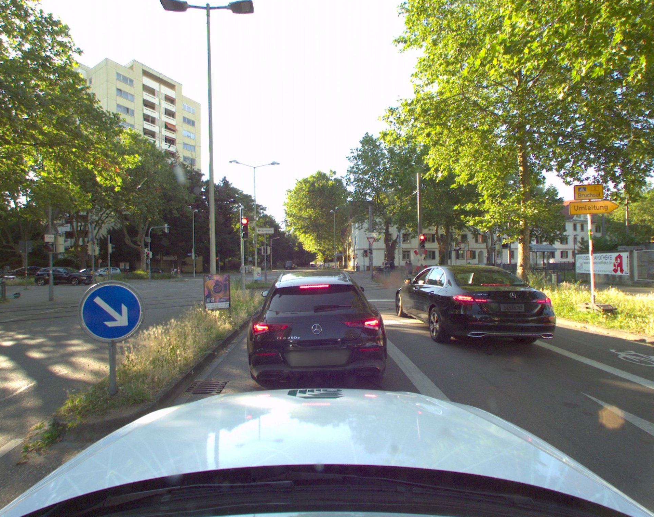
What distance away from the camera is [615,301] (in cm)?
1016

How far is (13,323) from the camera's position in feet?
30.8

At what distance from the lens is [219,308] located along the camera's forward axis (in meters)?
8.27

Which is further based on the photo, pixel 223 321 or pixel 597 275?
pixel 597 275

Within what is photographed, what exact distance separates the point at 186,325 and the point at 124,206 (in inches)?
1511

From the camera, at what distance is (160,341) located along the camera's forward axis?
5232 mm

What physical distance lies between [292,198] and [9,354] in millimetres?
60460

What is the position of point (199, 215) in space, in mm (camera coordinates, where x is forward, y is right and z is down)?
(55237, -21705, -7141)

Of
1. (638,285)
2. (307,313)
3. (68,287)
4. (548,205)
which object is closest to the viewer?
(307,313)

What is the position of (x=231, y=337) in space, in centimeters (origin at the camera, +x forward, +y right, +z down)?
(682, -202, 164)

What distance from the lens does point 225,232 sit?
2374 inches

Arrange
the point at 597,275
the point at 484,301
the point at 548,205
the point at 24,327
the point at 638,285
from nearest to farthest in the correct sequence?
the point at 484,301
the point at 24,327
the point at 548,205
the point at 638,285
the point at 597,275

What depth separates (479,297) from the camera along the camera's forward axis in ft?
18.1

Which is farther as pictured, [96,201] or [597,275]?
[96,201]

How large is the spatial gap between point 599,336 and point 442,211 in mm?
26390

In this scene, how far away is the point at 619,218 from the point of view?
6783 centimetres

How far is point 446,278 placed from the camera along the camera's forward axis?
20.7ft

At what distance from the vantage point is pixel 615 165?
16224 mm

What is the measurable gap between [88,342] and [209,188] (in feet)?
14.4

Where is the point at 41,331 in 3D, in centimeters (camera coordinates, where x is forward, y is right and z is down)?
(805, -728, 183)

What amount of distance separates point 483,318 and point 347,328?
9.14 feet

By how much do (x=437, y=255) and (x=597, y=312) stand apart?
52.7 meters

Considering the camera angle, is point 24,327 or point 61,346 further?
point 24,327
